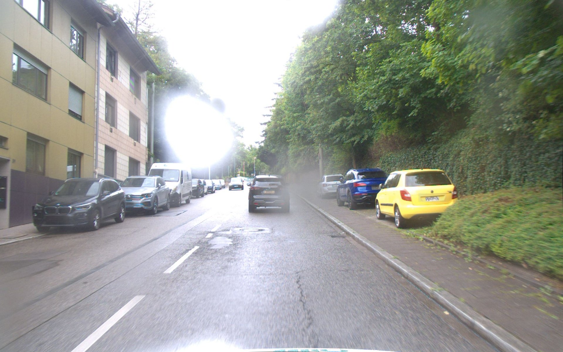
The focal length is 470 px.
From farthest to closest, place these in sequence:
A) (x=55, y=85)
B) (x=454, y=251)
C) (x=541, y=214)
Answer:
(x=55, y=85) > (x=454, y=251) > (x=541, y=214)

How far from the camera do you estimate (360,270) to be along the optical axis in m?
7.76

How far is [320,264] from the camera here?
324 inches

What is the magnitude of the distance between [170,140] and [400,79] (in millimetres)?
26101

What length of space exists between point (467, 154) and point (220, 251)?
970 centimetres

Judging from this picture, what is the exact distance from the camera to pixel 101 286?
662cm

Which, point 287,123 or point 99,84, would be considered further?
point 287,123

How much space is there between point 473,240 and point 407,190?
4.36 metres

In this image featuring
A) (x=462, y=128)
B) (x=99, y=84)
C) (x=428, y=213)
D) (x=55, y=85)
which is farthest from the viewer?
(x=99, y=84)

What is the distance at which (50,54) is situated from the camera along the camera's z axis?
736 inches

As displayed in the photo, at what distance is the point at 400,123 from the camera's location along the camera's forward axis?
77.7ft

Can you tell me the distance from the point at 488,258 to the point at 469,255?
0.50 meters

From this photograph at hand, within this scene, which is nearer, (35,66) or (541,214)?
(541,214)

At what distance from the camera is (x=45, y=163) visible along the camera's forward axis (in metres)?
18.5

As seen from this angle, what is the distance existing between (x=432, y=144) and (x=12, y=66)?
16005 millimetres

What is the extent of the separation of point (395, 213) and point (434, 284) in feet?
23.2

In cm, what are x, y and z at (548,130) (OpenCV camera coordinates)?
(480, -75, 868)

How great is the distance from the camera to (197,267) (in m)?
7.96

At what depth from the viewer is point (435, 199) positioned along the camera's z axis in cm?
1221

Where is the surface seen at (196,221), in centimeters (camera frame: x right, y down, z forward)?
(-312, 162, 1653)

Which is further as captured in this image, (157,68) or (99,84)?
(157,68)

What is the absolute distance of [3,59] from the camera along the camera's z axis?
50.7 ft

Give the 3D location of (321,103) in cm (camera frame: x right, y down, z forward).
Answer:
(242, -449, 3211)
